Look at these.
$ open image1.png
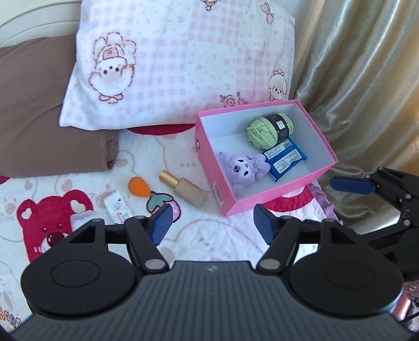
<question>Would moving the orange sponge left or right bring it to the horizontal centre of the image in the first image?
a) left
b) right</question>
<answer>b) right</answer>
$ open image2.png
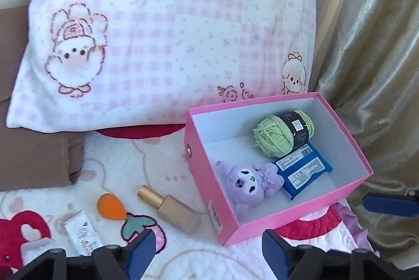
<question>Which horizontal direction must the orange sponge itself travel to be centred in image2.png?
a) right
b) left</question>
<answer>a) right</answer>
